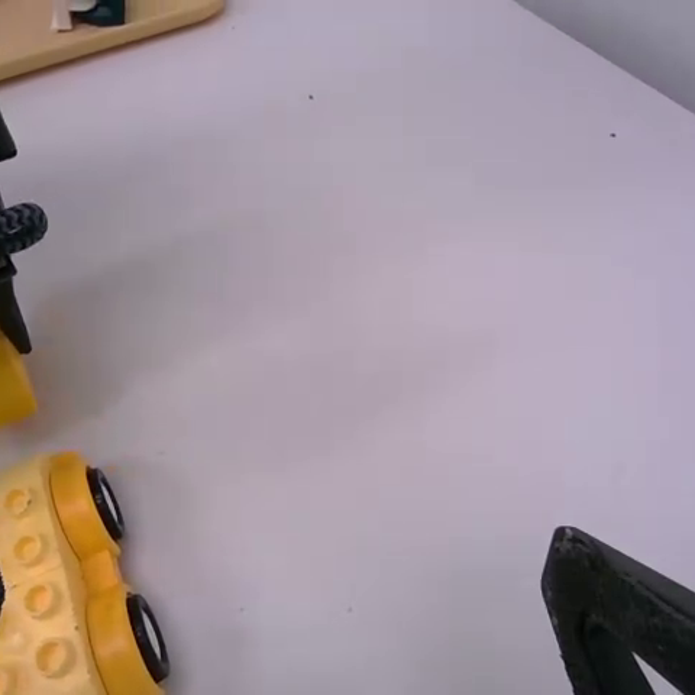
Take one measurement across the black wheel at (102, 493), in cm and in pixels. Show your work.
Actual size ≈ 2.7 cm
Edge pixels: (92, 468), (120, 539)
Size in pixels = √((120 − 92)² + (539 − 468)²) = 76 px
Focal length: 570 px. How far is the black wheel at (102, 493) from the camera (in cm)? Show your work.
Depth = focal length × actual size ÷ size in pixels = 570 × 2.7 ÷ 76 = 20.2 cm
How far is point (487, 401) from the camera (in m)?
0.229
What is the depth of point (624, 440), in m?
0.216
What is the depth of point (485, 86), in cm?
34.8
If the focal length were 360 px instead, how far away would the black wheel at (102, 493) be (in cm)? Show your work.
Depth = focal length × actual size ÷ size in pixels = 360 × 2.7 ÷ 76 = 12.8 cm
